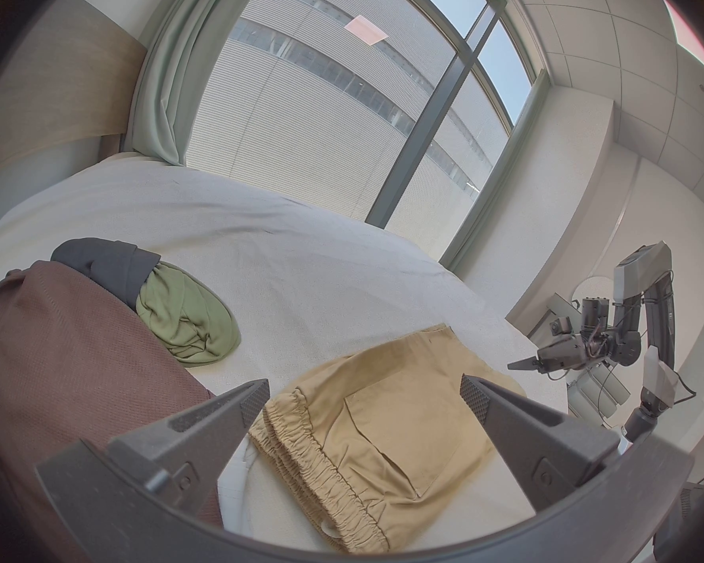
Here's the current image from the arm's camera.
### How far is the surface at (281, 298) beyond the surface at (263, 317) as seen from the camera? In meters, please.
~0.051m

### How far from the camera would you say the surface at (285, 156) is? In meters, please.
~1.013m

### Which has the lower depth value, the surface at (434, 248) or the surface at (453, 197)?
the surface at (453, 197)

